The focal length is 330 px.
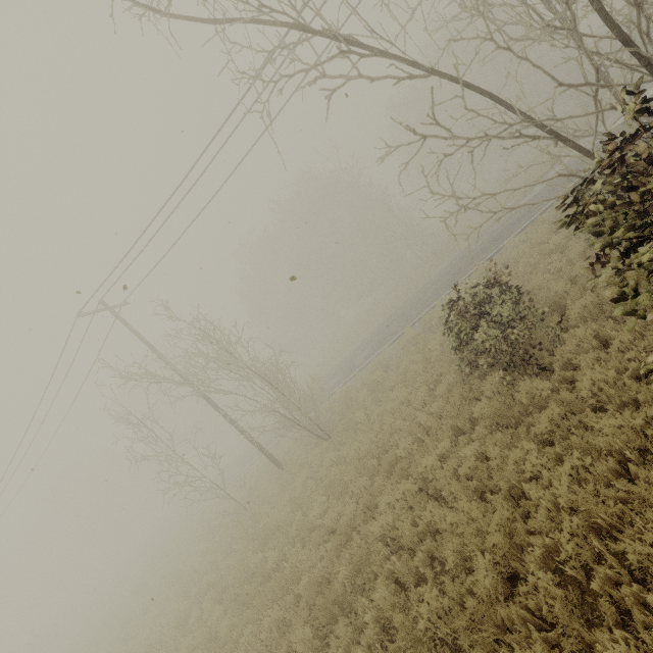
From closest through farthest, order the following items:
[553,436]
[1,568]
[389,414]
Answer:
1. [553,436]
2. [389,414]
3. [1,568]

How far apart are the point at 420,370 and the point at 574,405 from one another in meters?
6.40

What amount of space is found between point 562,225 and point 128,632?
2381 centimetres

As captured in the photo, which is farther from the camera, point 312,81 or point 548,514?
point 312,81

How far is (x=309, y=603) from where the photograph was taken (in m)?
7.05

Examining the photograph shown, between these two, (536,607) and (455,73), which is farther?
(455,73)

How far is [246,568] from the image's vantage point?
36.6 feet

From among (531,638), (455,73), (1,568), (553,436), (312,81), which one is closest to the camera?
(531,638)

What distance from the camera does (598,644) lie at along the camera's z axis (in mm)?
3354

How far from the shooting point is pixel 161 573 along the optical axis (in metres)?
19.0

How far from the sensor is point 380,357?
1844cm

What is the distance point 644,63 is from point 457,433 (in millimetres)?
7445

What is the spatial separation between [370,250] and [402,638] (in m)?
31.8

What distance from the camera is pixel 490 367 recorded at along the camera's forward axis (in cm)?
847

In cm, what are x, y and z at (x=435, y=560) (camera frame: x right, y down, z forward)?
(199, 429, 599)

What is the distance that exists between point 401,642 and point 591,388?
5218 millimetres

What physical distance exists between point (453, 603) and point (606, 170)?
631cm

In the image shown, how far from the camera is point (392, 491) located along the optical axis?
8.25m

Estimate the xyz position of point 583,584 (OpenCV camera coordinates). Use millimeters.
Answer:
(3142, 3155, 3998)

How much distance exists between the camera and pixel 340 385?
21.0m

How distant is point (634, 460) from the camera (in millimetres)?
4582

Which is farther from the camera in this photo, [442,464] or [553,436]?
[442,464]
